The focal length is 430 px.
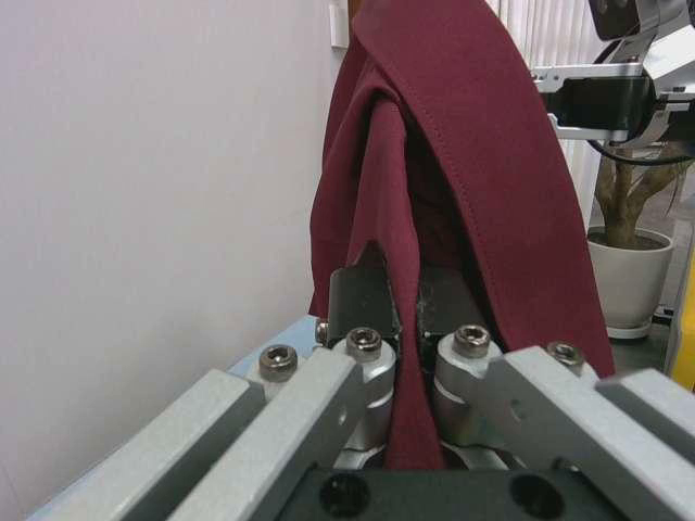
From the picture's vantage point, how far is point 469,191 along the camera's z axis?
0.177 m

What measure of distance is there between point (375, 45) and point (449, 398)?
0.479 feet

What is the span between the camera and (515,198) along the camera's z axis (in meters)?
0.182

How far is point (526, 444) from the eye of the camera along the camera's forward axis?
98 mm

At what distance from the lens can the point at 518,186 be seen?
7.15 inches

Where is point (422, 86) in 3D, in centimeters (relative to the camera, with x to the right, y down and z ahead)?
(3.0, -7.2, 17.3)

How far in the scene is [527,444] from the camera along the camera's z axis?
3.85 inches

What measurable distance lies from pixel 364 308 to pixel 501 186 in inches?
3.44

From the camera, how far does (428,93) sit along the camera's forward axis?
17.3 cm

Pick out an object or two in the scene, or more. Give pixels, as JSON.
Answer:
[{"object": "potted plant", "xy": [630, 239]}]

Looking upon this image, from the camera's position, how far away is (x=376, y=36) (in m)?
0.181

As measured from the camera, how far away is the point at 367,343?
4.68 inches

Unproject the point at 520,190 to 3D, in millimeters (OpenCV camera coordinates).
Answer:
(74, -31, 182)
